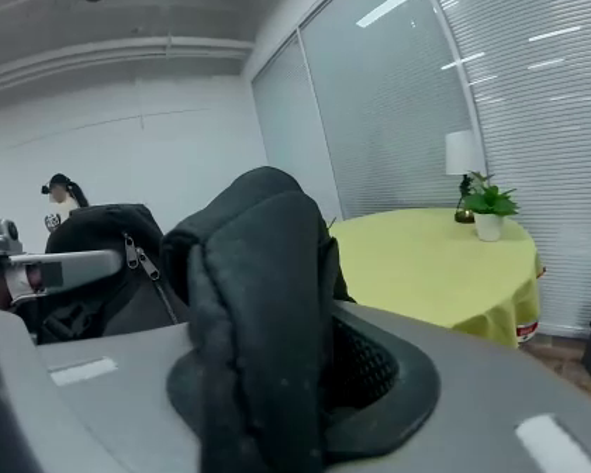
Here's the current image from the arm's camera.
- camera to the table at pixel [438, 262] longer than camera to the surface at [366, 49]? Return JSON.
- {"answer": false}
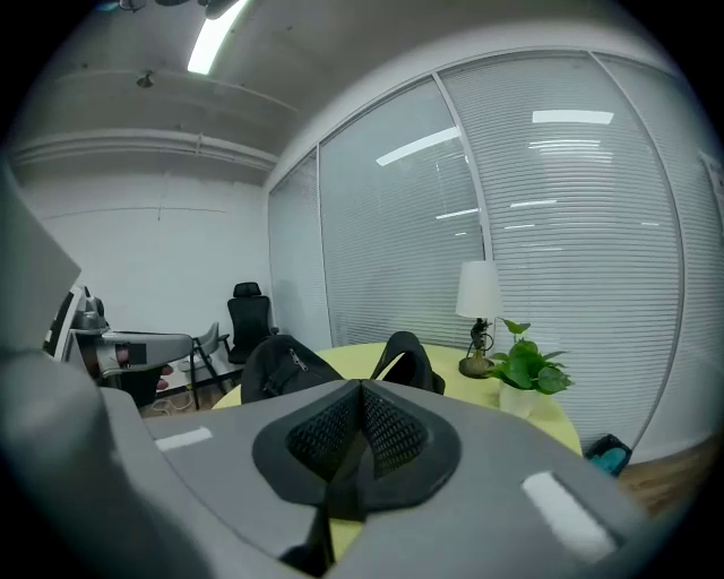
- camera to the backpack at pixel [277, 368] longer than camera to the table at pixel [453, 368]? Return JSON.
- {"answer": false}
